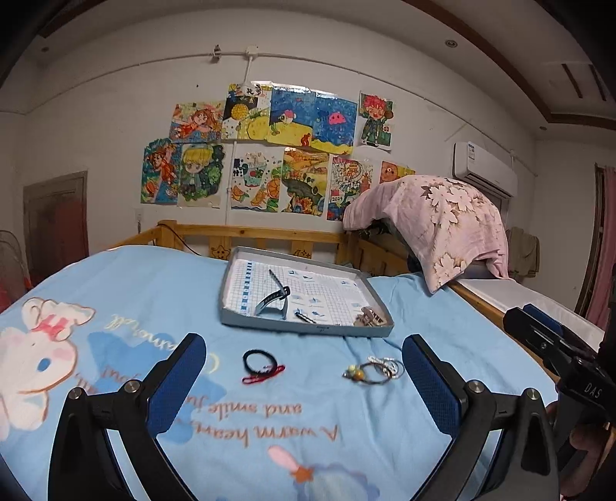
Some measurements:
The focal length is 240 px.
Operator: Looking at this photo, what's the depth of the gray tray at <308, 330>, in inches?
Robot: about 16.3 inches
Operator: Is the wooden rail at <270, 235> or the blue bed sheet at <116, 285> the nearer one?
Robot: the blue bed sheet
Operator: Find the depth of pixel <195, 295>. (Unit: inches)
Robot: about 16.1 inches
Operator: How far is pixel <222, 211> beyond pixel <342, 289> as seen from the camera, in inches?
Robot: about 23.9 inches
